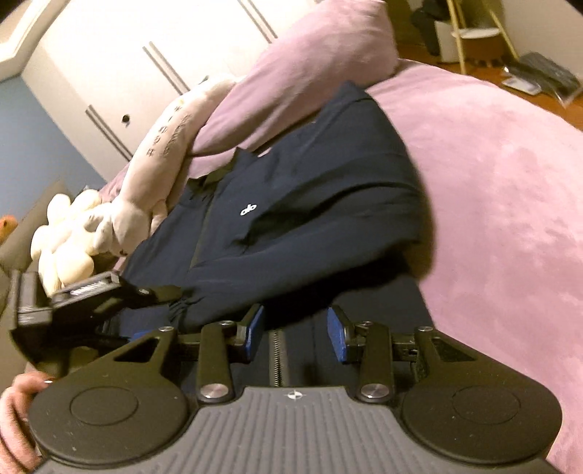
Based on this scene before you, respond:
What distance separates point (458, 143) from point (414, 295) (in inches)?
8.24

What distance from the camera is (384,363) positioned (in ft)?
0.223

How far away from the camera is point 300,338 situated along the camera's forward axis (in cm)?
20.2

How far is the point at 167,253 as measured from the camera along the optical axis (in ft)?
1.608

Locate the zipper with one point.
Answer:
(277, 350)

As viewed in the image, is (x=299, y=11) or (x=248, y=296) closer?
(x=248, y=296)

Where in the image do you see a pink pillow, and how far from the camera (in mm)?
(309, 73), 494 mm

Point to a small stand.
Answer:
[473,37]

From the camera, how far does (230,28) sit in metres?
1.511

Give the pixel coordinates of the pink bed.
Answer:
[492, 182]

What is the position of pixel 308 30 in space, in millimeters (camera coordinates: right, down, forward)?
(32, -485, 472)

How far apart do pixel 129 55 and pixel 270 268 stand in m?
2.425

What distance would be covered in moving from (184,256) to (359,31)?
585 mm

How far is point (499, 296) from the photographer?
5.59 inches

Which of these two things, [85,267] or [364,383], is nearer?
[364,383]

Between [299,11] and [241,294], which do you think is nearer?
[241,294]

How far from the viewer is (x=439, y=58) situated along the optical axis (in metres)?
1.603

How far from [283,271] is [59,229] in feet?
3.531

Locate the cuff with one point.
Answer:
(180, 305)

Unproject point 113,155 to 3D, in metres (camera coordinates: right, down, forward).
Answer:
(-1.698, -0.852, 2.051)

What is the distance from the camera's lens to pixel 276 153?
46.8 centimetres

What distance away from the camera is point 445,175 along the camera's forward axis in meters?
0.245
